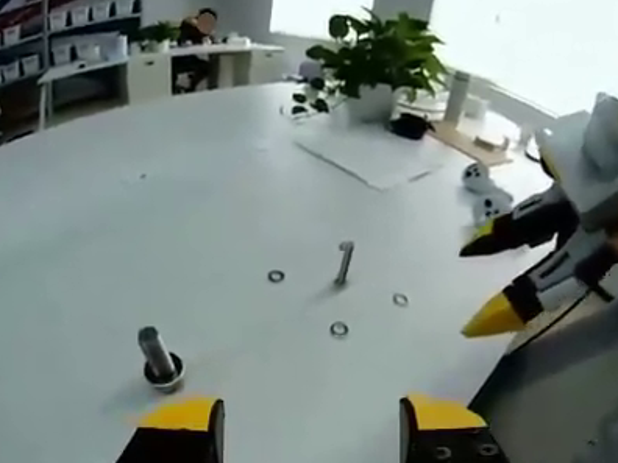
Question: depth check: the spot at <479, 443> vs the spot at <191, 201>, which is farther
Answer: the spot at <191, 201>

Question: depth check: the spot at <404, 25> vs the spot at <159, 233>, which is farther
Answer: the spot at <404, 25>

Question: depth check: the spot at <525, 323> vs the spot at <158, 251>, which is farther
Answer: the spot at <158, 251>

Question: How far does the camera sit from the spot at <153, 31>?
Answer: approx. 2.655 m

Question: Quick check: how far is the spot at <479, 443> from the spot at <159, 233>?
Answer: approx. 0.436 m

